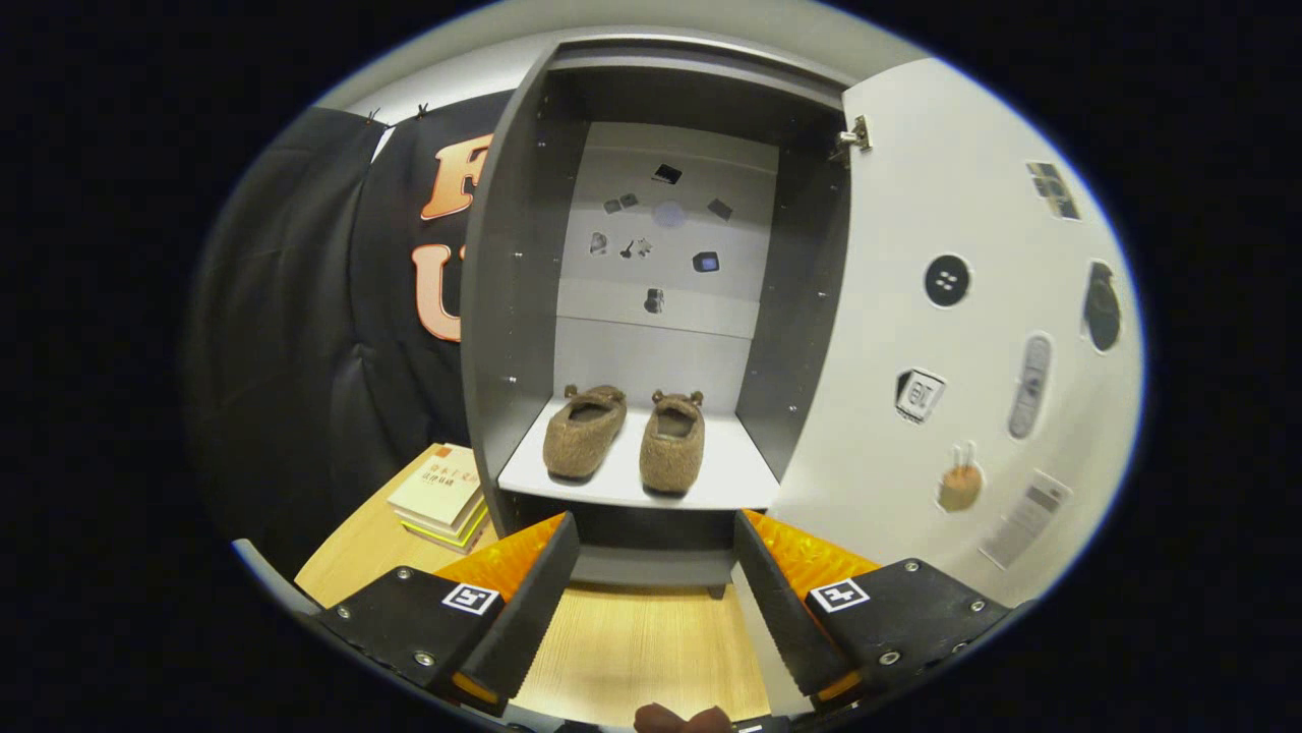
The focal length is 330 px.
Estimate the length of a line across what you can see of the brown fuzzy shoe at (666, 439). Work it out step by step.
Physical size ≈ 6.5 cm
Opposite edges: (644, 437), (702, 444)
Apparent size = sqrt((702 - 644)^2 + (444 - 437)^2) = 58 px
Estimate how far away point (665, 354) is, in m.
0.62
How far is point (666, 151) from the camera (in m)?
0.48
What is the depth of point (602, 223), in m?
0.53
